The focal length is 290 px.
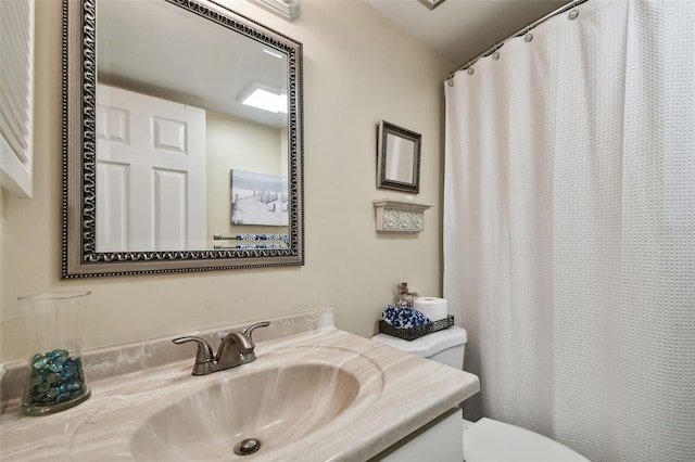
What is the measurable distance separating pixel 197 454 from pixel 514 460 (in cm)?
94

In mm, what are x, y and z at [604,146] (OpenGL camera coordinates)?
(909, 298, -1038)

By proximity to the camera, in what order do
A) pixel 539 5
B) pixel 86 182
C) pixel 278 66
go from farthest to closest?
pixel 539 5 → pixel 278 66 → pixel 86 182

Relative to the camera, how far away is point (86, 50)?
26.5 inches

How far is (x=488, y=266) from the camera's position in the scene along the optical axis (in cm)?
136

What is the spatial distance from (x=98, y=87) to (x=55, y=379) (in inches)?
24.9

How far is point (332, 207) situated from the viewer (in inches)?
43.4

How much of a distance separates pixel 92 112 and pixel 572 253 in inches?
60.5

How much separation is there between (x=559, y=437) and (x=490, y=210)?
0.92 m

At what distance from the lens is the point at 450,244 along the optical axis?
60.2 inches

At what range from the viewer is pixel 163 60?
2.57ft

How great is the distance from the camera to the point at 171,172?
0.78 meters

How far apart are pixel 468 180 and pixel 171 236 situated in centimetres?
131

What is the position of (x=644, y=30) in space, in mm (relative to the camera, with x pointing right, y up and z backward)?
(961, 648, -949)

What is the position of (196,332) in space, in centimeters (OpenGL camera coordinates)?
(-41, -27, -79)

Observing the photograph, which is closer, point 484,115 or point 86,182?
point 86,182

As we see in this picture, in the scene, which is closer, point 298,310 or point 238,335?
point 238,335

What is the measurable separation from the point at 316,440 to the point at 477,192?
1302 mm

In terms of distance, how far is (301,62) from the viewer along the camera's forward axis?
3.31ft

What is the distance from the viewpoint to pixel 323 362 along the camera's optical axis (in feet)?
2.53

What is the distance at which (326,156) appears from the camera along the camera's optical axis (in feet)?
3.56

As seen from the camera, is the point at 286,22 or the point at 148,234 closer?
the point at 148,234

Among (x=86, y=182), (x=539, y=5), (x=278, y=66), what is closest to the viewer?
(x=86, y=182)
